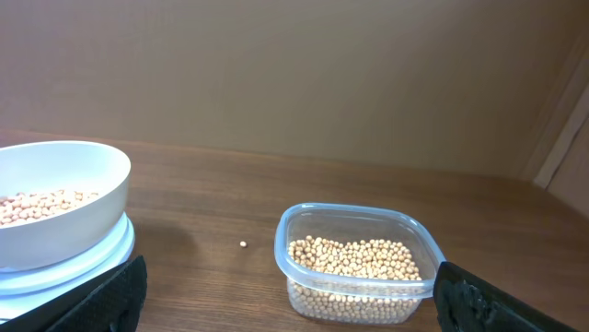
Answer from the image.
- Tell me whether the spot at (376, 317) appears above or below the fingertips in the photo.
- below
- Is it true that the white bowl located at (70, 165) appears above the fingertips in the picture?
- yes
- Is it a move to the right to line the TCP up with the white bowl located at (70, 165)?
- no
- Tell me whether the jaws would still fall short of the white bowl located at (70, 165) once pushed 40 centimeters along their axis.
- no
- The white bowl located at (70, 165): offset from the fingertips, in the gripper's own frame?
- left: 26.6 centimeters, down: 7.6 centimeters and forward: 24.8 centimeters
